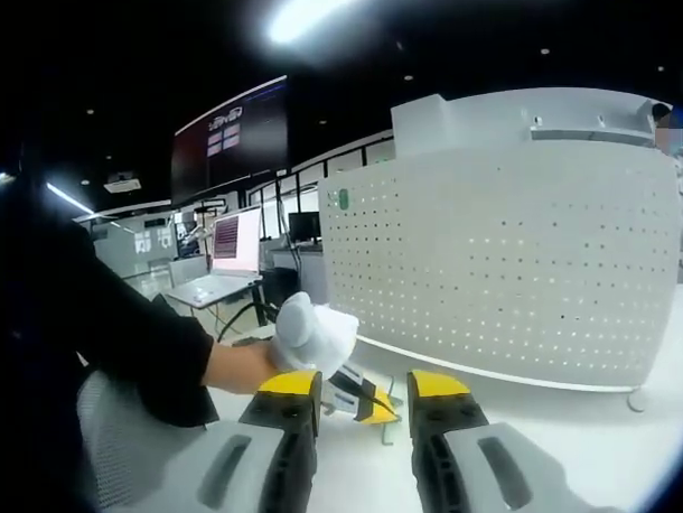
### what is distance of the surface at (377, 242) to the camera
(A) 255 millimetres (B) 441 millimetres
(B) 441 millimetres

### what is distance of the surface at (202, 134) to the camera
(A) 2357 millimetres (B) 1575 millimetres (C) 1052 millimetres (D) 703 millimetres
(D) 703 millimetres

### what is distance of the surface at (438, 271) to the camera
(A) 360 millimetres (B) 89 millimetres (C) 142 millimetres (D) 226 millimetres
(A) 360 millimetres

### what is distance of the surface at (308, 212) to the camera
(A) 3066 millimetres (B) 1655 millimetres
(A) 3066 millimetres

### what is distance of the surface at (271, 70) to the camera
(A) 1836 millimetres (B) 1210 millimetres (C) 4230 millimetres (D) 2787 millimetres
(A) 1836 millimetres

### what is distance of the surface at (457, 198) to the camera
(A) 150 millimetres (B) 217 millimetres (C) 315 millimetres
(C) 315 millimetres

